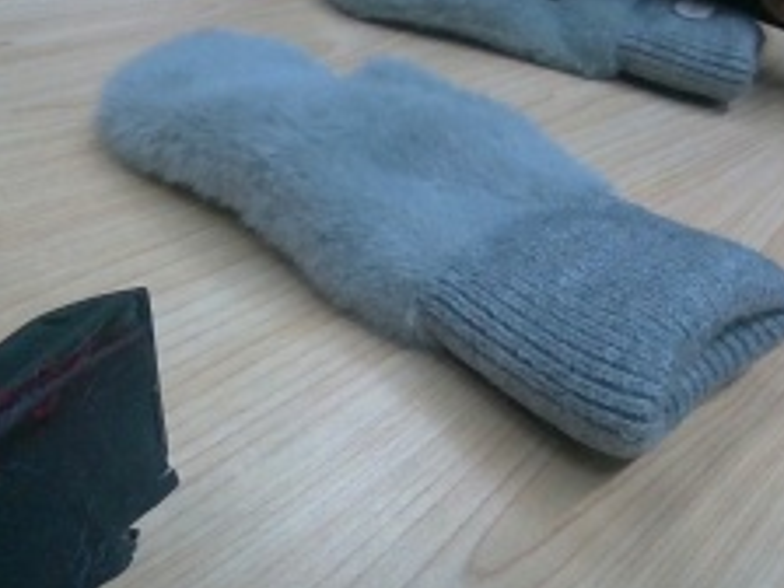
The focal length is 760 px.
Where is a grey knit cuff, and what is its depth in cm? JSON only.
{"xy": [607, 309], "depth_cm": 16.8}
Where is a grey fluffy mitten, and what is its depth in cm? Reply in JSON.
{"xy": [442, 222], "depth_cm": 20.3}
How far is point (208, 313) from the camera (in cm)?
19.7
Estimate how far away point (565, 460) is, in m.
0.17
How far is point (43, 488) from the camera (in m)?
0.07
